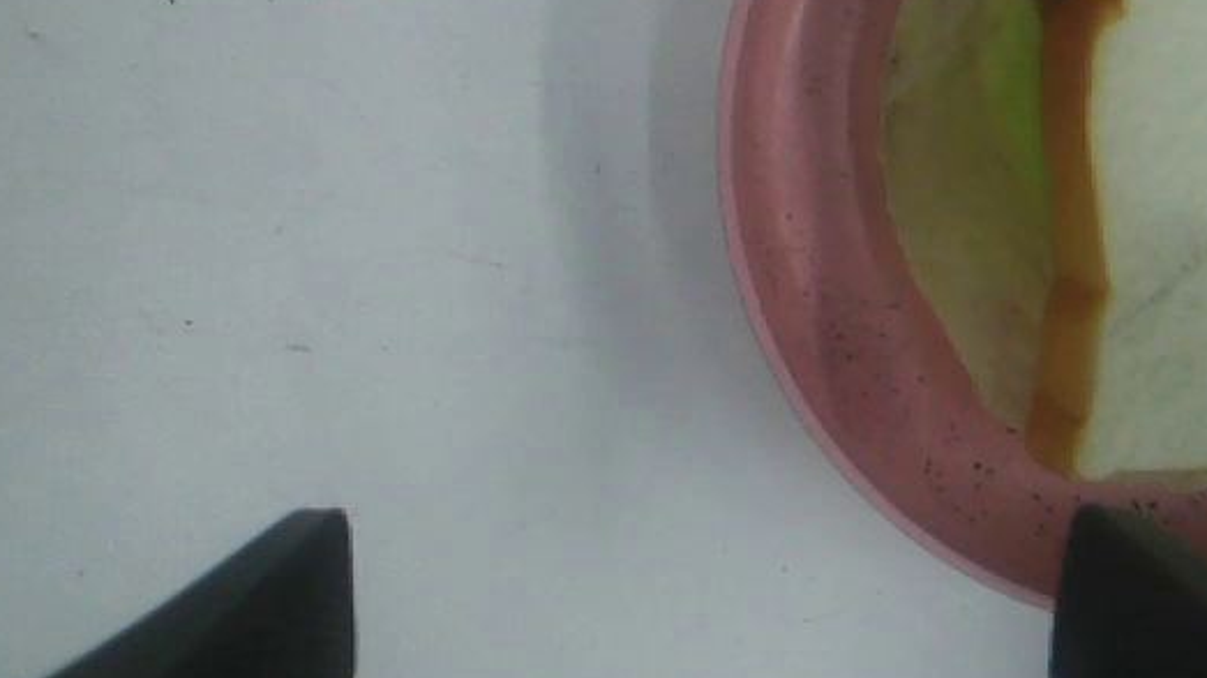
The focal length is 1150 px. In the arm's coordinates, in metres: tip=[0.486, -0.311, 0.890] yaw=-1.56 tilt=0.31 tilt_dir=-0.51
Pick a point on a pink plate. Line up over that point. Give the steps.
Pink plate: pixel (866, 365)
Going straight down, the gripper lands at: (598, 368)
Error right in the picture ≈ 0.061 m
Error up in the picture ≈ 0.000 m
Picture right, in the arm's axes = (cos(yaw), sin(yaw)) = (cos(-1.56), sin(-1.56)) = (0.011, -1.000)
Picture up, in the arm's axes = (-sin(yaw), cos(yaw)) = (1.000, 0.011)
Move = error right × picture right + error up × picture up = 0.061 × (0.011, -1.000) + 0.000 × (1.000, 0.011) = (0.001, -0.061) m
New position = tip + move = (0.486, -0.311) + (0.001, -0.061) = (0.487, -0.372) m
Length of the move = √(0.001² + (-0.061)²) = 0.061 m
Lined up before moving (within 0.02 m)? 0.061 ≥ 0.02, so no
